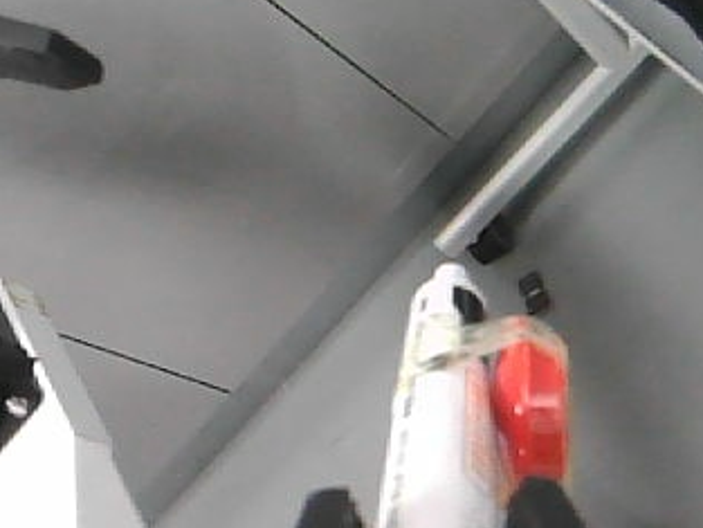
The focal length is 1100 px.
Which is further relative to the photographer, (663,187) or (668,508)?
(663,187)

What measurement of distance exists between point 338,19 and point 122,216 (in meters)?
0.289

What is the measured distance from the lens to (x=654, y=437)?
1.104 metres

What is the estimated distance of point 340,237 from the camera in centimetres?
127.3

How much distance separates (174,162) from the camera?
109.9 centimetres

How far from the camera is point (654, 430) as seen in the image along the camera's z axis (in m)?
1.106

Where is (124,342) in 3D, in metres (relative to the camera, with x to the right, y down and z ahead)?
(-0.248, 0.087, 1.235)

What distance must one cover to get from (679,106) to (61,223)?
2.185ft

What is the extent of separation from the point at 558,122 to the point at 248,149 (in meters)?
0.347

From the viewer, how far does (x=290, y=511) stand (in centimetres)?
135.7

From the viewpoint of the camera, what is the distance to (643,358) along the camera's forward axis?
114.2cm

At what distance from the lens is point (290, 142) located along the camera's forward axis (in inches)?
45.08

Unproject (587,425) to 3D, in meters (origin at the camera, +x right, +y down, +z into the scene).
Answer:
(0.252, 0.173, 1.157)

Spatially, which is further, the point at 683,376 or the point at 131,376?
the point at 131,376

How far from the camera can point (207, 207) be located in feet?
3.793

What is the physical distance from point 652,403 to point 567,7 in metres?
0.412

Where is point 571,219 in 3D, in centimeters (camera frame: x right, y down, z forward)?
(25.4, -5.2, 125.1)

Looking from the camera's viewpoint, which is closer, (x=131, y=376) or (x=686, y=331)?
(x=686, y=331)

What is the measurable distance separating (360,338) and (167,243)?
0.316m

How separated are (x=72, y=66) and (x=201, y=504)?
131.4cm

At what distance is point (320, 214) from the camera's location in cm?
123.7

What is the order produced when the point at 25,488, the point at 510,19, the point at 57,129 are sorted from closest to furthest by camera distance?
1. the point at 25,488
2. the point at 57,129
3. the point at 510,19

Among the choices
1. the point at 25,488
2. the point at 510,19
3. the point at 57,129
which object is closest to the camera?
the point at 25,488
